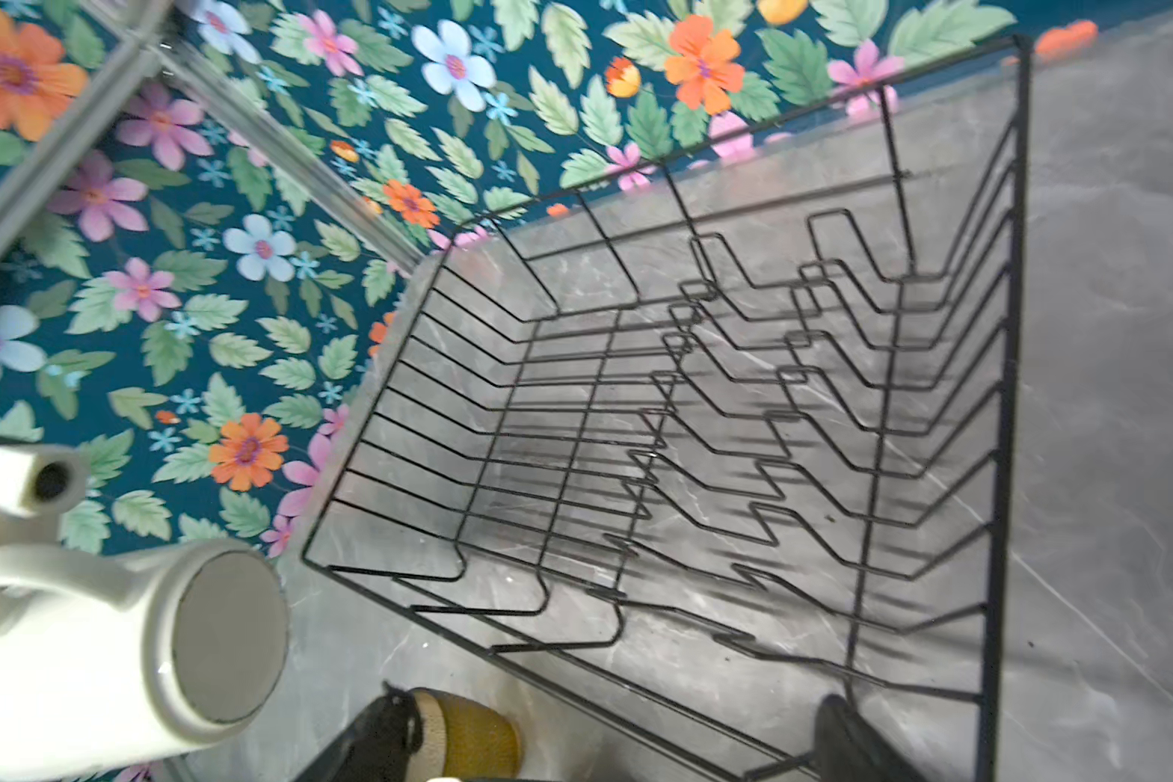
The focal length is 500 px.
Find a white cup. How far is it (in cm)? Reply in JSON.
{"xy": [114, 662], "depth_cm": 18.4}
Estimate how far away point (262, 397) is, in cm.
74.1
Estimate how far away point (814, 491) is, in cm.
31.4
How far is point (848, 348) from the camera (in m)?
0.342
